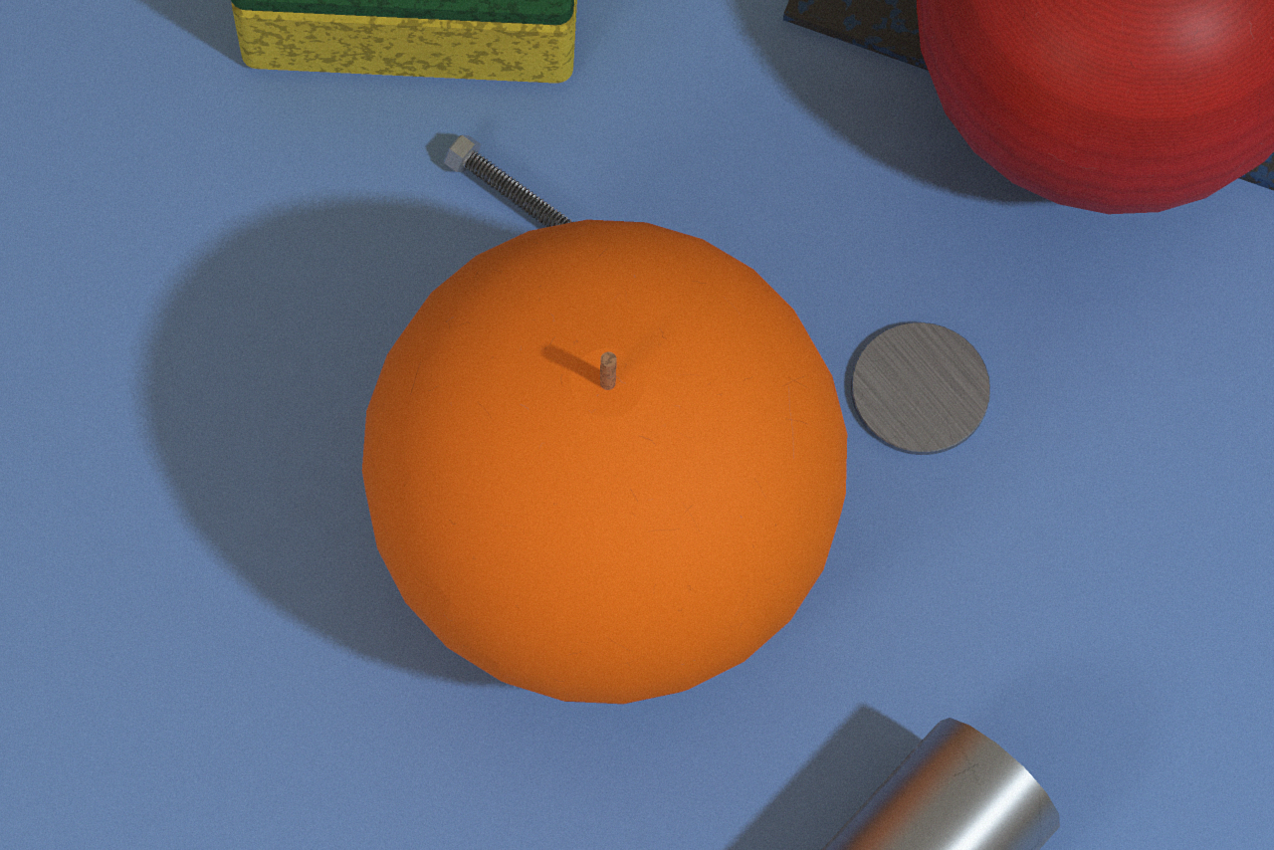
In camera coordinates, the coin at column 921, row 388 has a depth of 627 mm.
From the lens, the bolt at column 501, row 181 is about 636 mm away.
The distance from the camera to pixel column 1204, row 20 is 582 mm.
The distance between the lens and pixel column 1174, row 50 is 581 mm.
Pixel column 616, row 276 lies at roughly 559 mm from the camera.
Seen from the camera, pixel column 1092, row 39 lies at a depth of 582 mm.
